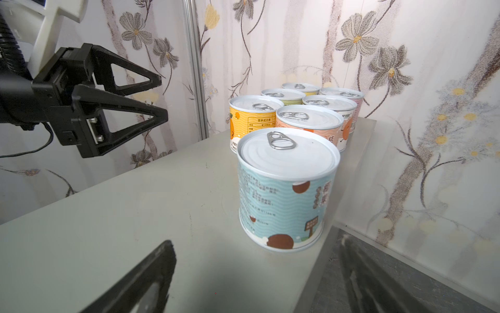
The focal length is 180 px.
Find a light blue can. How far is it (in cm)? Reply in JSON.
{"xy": [286, 190], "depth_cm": 10.5}
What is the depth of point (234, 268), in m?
0.119
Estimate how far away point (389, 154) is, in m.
0.473
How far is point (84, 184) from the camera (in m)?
0.596
